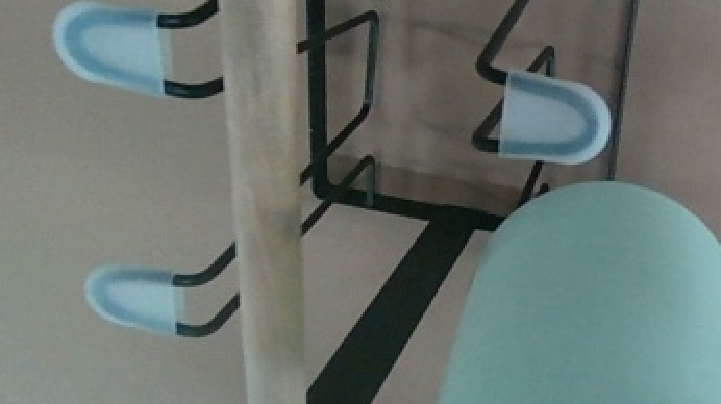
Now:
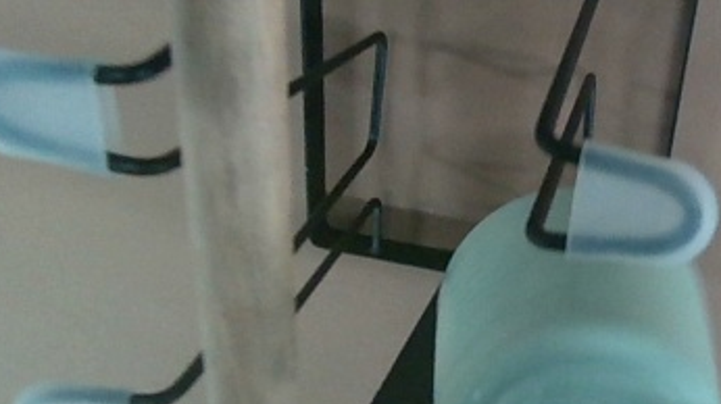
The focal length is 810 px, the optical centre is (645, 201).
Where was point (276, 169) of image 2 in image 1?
[288, 77]
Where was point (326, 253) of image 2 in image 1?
[322, 200]
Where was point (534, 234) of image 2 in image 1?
[479, 141]
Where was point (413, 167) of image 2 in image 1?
[402, 130]
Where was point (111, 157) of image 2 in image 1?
[167, 84]
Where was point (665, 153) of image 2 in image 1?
[617, 116]
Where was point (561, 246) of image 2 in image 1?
[495, 149]
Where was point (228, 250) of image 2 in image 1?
[254, 135]
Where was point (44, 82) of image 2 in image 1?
[120, 27]
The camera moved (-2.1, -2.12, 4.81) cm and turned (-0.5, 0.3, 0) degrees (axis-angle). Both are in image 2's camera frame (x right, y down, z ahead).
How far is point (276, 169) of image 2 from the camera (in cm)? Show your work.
Match in image 1: (288, 77)
Lens distortion: small
Corrected for the turn = (288, 77) rotated by (0.5, -0.3, 0) degrees = (282, 69)
Parallax in y = 69 − 169 = -100 px
Pixels from centre = 69 − 201 = -132 px
Depth = (focal length × move down − pixels from centre × move ahead) / parallax = (810 × (-2.12) − (-132) × 4.81) / (-100) = (-1717.2 − (-634.92)) / (-100) = -1082.28 / (-100) = 10.8 cm
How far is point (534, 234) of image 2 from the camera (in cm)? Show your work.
Match in image 1: (479, 141)
Lens distortion: small
Corrected for the turn = (479, 141) rotated by (0.5, -0.3, 0) degrees = (474, 134)
Parallax in y = 134 − 234 = -100 px
Pixels from centre = 134 − 201 = -67 px
Depth = (focal length × move down − pixels from centre × move ahead) / parallax = (810 × (-2.12) − (-67) × 4.81) / (-100) = (-1717.2 − (-322.27)) / (-100) = -1394.93 / (-100) = 13.9 cm
